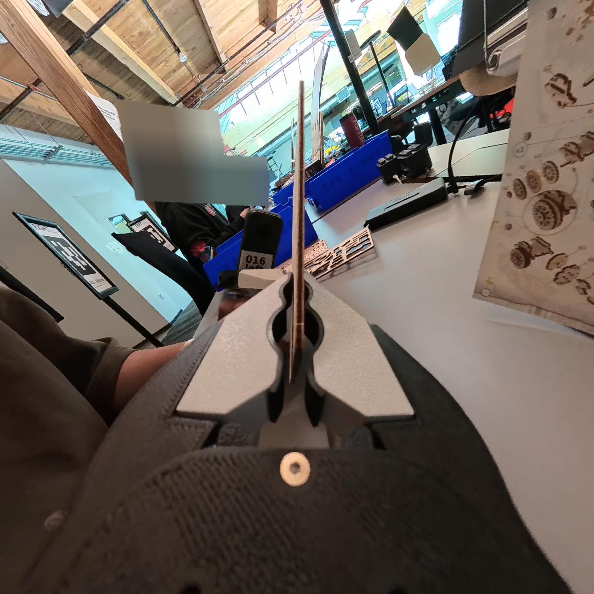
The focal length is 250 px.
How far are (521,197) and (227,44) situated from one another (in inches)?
268.87

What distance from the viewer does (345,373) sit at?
0.245ft

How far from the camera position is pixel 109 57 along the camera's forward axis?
3469 mm

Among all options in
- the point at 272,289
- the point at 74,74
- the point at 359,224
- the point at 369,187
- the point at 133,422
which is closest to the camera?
the point at 133,422

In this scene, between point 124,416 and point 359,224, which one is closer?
point 124,416

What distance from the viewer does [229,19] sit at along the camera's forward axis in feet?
13.972

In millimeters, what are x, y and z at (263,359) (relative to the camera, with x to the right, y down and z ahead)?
(-11, 20, 79)

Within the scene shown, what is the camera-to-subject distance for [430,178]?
1.663 feet

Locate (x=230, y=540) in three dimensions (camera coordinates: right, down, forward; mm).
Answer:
(-11, 40, 41)

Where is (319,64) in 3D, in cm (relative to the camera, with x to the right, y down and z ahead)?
(9.4, -97.6, 104.5)

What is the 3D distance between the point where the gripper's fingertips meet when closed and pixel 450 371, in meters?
0.123

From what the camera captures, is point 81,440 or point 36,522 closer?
point 36,522

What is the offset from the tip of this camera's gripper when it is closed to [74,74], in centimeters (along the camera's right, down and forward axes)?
(-132.8, -131.5, 133.6)

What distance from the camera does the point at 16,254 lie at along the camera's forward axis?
3.191 meters

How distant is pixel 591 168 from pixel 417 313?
0.446 feet

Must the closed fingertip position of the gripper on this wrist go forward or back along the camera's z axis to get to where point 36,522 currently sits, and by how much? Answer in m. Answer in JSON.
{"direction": "forward", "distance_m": 0.056}

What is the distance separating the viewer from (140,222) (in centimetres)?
166.0

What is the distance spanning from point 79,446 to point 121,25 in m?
5.041

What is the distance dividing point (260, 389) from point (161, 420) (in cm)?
2.5

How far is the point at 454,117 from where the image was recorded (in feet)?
8.130

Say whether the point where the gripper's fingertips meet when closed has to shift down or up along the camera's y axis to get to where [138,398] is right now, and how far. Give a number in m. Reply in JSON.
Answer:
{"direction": "down", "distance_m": 0.042}

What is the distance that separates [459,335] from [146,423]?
20.1cm

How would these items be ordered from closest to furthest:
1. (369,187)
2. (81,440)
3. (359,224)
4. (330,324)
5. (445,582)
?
(445,582) < (330,324) < (81,440) < (359,224) < (369,187)

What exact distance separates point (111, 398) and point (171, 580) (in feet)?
1.396

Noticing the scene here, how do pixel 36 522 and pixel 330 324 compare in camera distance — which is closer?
pixel 330 324

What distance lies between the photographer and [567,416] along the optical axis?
0.119 m

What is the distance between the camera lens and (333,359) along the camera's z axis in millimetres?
80
